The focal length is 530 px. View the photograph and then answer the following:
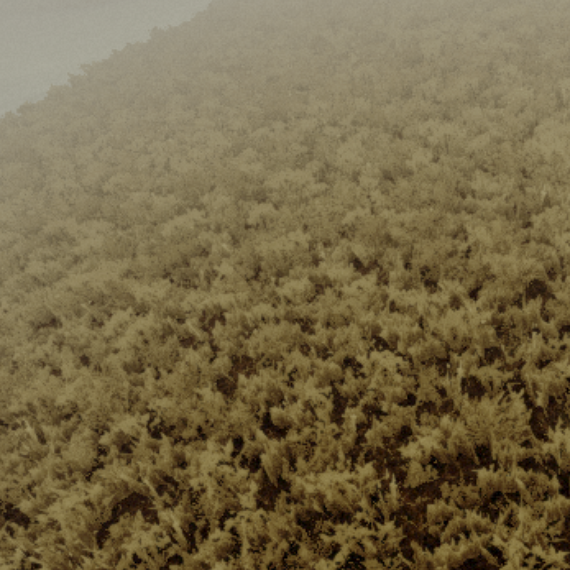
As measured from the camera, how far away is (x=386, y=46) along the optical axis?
1541 centimetres

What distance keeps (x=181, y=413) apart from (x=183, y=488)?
2.87 feet

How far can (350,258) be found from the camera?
8.31 m

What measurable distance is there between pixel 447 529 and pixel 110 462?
12.9ft

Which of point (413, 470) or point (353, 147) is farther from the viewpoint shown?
point (353, 147)

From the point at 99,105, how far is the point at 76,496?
1652cm

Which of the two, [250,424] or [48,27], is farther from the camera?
[48,27]

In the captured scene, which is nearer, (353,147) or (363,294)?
(363,294)

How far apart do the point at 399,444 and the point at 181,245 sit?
5033 mm

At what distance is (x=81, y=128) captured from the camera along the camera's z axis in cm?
1697

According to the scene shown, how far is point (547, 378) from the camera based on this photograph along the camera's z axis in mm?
5148

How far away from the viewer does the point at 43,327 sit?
31.0 feet

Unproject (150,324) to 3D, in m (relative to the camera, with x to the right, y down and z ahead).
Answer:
(-1.76, 0.52, 7.60)

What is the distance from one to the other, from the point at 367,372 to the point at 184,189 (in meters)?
7.01

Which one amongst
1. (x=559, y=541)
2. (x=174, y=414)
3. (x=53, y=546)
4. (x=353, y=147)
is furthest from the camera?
(x=353, y=147)

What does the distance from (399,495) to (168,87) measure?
55.3ft

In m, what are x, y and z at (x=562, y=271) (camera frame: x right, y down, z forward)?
(3.78, -0.18, 6.63)

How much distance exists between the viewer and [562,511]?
4396 mm

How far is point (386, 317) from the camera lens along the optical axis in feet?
21.7

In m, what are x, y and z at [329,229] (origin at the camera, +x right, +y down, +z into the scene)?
(0.79, -0.94, 8.72)

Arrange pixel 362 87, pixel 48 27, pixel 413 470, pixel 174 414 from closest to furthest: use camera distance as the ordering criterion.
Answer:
pixel 413 470 < pixel 174 414 < pixel 362 87 < pixel 48 27
